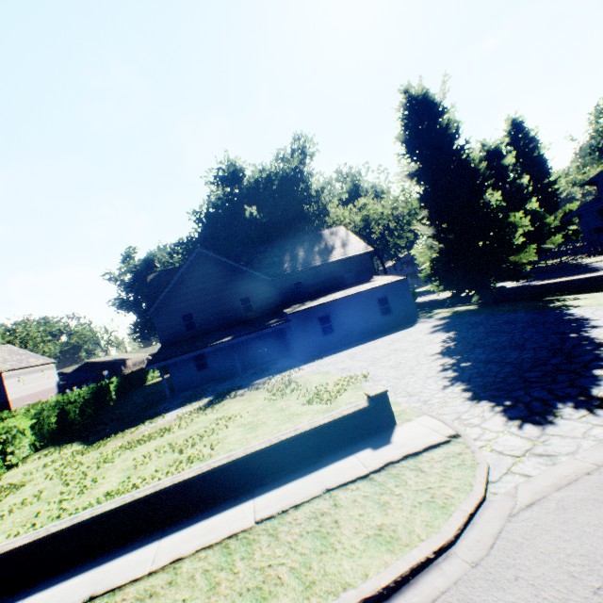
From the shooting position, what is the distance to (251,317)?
26.6 meters

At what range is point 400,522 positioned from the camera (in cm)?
425

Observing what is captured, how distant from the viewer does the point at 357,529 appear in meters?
4.38

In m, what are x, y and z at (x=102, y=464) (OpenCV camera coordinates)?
(-7.61, 6.24, 11.51)

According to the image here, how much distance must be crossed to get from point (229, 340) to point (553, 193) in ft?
196

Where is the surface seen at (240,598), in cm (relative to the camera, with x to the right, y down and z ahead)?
(-77, 378, 383)

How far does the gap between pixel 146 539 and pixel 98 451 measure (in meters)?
10.3

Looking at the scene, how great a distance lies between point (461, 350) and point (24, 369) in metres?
50.1

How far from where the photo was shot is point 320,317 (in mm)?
22688

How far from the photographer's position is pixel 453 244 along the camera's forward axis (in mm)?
18781

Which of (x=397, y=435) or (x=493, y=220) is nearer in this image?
(x=397, y=435)

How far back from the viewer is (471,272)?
19094 mm

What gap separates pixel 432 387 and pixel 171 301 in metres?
22.3

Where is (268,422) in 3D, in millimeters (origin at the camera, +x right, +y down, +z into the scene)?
(-1165, 4216, 10500)

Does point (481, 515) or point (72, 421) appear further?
point (72, 421)

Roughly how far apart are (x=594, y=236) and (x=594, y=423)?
36.3 meters

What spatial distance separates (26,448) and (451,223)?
94.7ft

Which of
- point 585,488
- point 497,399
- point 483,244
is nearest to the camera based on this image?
point 585,488

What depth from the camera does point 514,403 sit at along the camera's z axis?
21.5 feet

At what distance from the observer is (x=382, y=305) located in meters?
24.1

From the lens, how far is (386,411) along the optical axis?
23.6 ft

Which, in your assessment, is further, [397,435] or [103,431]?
[103,431]

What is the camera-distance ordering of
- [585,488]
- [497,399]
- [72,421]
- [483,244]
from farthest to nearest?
[72,421]
[483,244]
[497,399]
[585,488]
